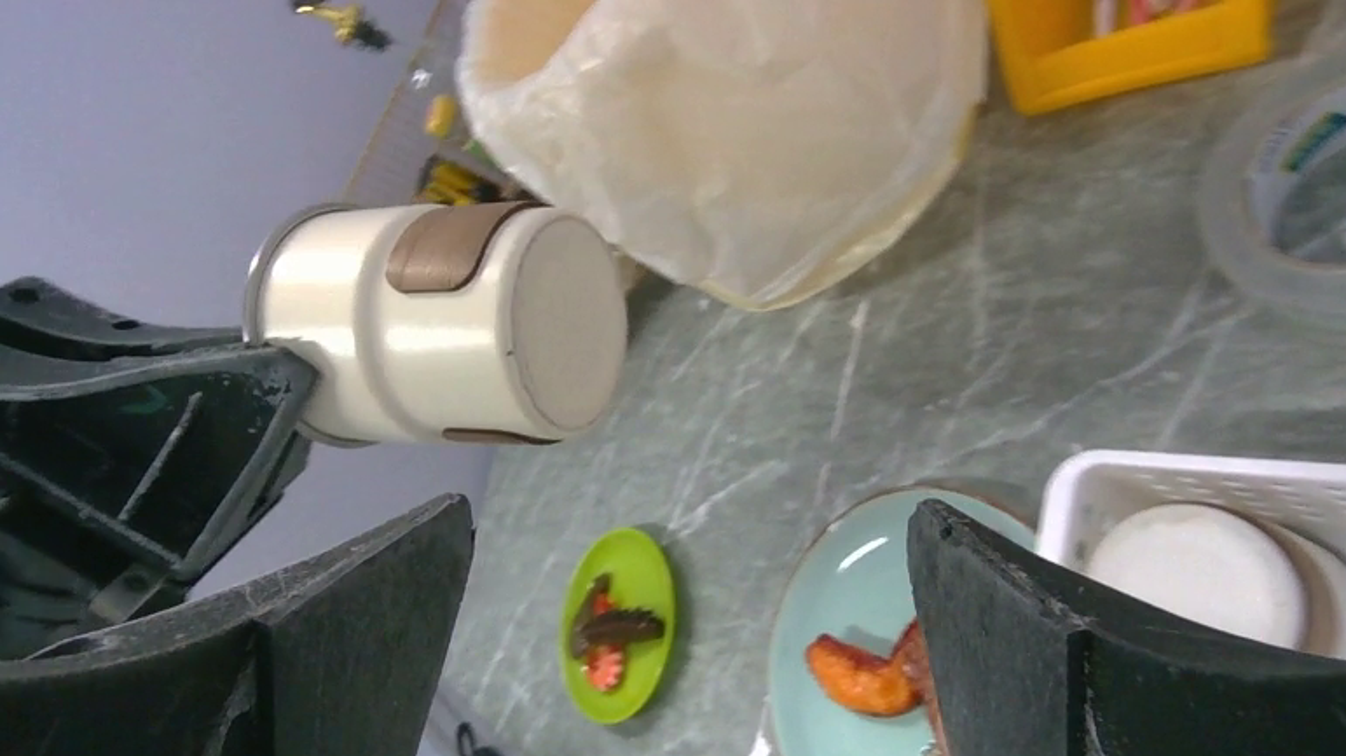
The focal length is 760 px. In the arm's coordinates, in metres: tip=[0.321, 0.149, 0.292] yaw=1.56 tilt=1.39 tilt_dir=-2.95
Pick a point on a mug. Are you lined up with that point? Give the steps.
Mug: at (437, 323)
Going straight down, the gripper lands at: (1194, 645)
Offset right in the image ≈ -0.060 m
Offset up in the image ≈ 0.055 m
Image right, in the arm's axes = (cos(yaw), sin(yaw)) = (cos(1.56), sin(1.56)) = (0.011, 1.000)
Image up, in the arm's axes = (-sin(yaw), cos(yaw)) = (-1.000, 0.011)
Move = offset right · image right + offset up · image up = -0.060 · (0.011, 1.000) + 0.055 · (-1.000, 0.011) = (-0.056, -0.059) m
Target = tip + move = (0.321, 0.149) + (-0.056, -0.059) = (0.265, 0.090) m
Distance to move = √((-0.056)² + (-0.059)²) = 0.081 m
Lined up (within 0.02 m)? 0.081 ≥ 0.02, so no
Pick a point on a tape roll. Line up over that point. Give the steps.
Tape roll: at (1345, 177)
Going straight down, the gripper lands at: (1194, 645)
Offset right in the image ≈ 0.105 m
Offset up in the image ≈ 0.184 m
Image right, in the arm's axes = (cos(yaw), sin(yaw)) = (cos(1.56), sin(1.56)) = (0.011, 1.000)
Image up, in the arm's axes = (-sin(yaw), cos(yaw)) = (-1.000, 0.011)
Move = offset right · image right + offset up · image up = 0.105 · (0.011, 1.000) + 0.184 · (-1.000, 0.011) = (-0.183, 0.107) m
Target = tip + move = (0.321, 0.149) + (-0.183, 0.107) = (0.138, 0.256) m
Distance to move = √((-0.183)² + 0.107²) = 0.212 m
Lined up to begin with (within 0.02 m)? 0.212 ≥ 0.02, so no
